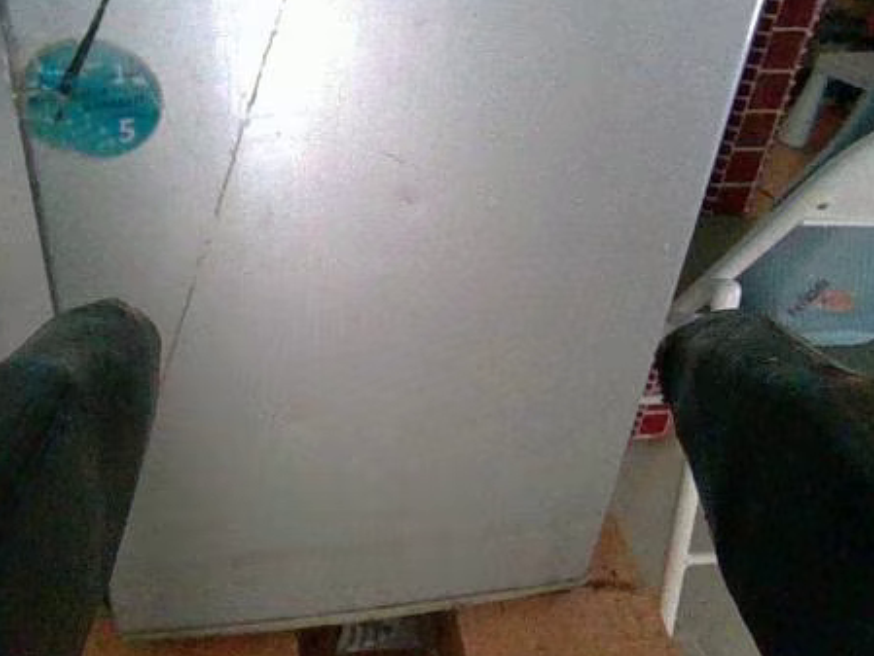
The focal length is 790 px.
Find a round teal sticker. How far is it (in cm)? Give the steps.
Pixel: (94, 98)
Opposite edges: (26, 99), (162, 99)
Span in the image = 162 - 26 = 136 px
Physical span ≈ 7.7 cm
Distance from the camera = focal length · physical span / span in the image = 790 · 7.7 / 136 = 44.7 cm
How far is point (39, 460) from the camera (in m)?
0.068
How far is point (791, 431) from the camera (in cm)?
7.6
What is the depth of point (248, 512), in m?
0.661
